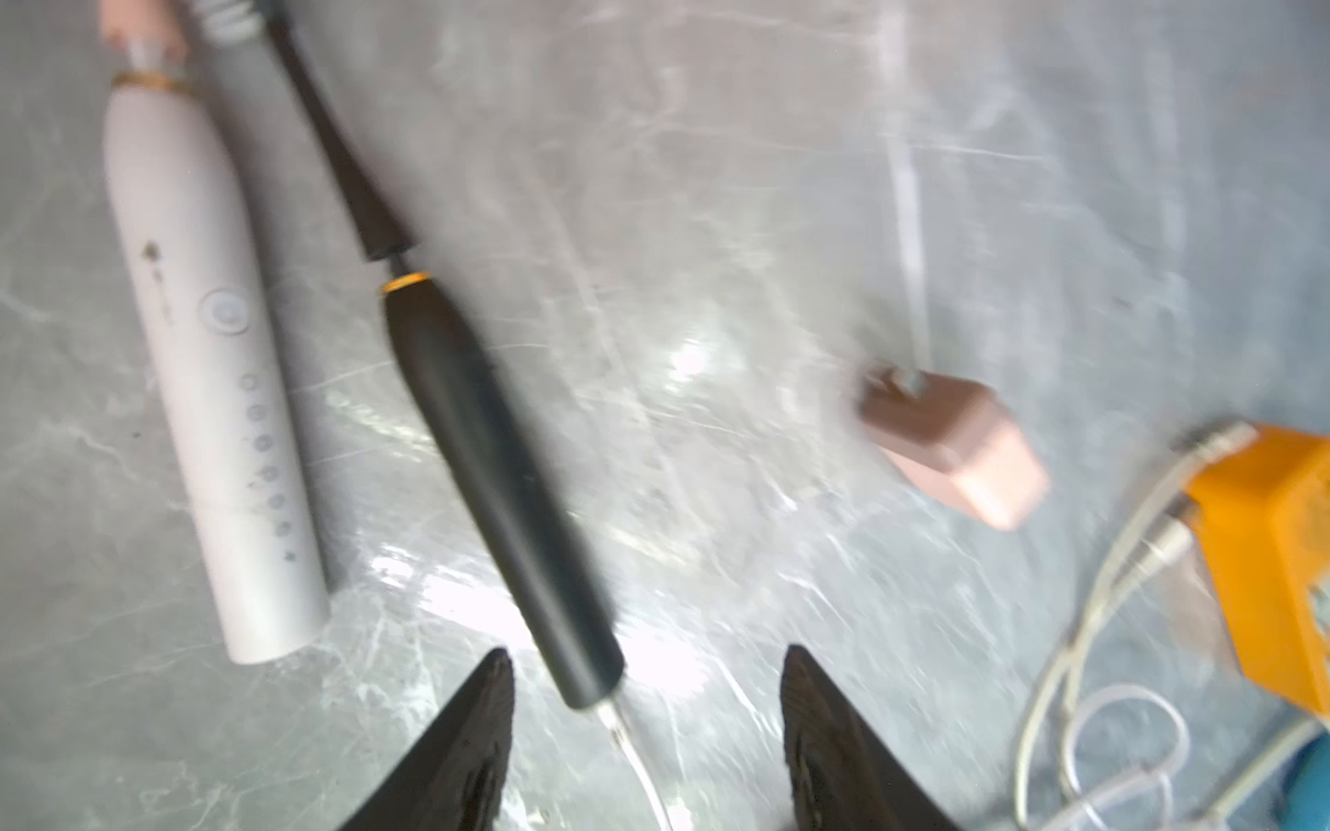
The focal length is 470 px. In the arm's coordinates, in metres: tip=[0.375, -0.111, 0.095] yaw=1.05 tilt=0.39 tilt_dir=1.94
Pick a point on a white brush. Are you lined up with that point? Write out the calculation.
White brush: pixel (208, 374)
Where the gripper would land: (599, 522)
Error right in the image ≈ -0.098 m
Error up in the image ≈ 0.054 m
Image right, in the arm's axes = (cos(yaw), sin(yaw)) = (cos(1.05), sin(1.05)) = (0.498, 0.867)
Image up, in the arm's axes = (-sin(yaw), cos(yaw)) = (-0.867, 0.498)
Move = error right * image right + error up * image up = -0.098 * (0.498, 0.867) + 0.054 * (-0.867, 0.498) = (-0.096, -0.058) m
Target = tip + move = (0.375, -0.111) + (-0.096, -0.058) = (0.279, -0.169) m
Length of the move = sqrt((-0.096)^2 + (-0.058)^2) = 0.112 m
Lined up (within 0.02 m)? 0.112 >= 0.02, so no
